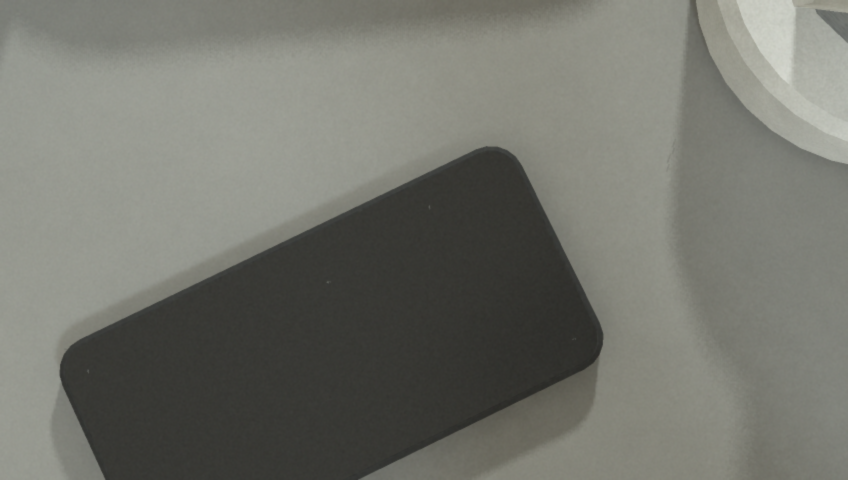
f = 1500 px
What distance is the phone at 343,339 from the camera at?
Looks like 43.0 centimetres.
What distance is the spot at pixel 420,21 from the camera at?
Looks like 44.8 centimetres.
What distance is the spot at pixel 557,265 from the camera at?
Looks like 43.2 centimetres.
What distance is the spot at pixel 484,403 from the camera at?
Looks like 42.8 centimetres.
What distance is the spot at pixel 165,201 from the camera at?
Looks like 44.3 centimetres.
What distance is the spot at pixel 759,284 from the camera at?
Looks like 44.0 centimetres.
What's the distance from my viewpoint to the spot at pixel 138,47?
About 44.8 centimetres from the camera.
